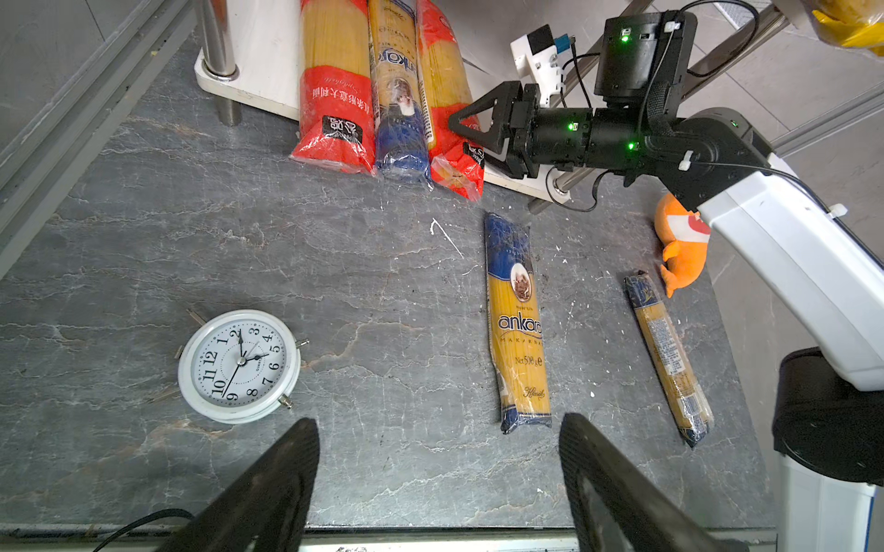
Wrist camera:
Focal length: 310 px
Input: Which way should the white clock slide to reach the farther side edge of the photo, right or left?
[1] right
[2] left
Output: 1
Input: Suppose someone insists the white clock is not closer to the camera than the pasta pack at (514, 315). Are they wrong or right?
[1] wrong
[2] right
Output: 1
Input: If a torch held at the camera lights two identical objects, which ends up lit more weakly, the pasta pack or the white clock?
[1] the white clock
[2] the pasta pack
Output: 2
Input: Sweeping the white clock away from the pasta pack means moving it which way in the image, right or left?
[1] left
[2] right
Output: 1
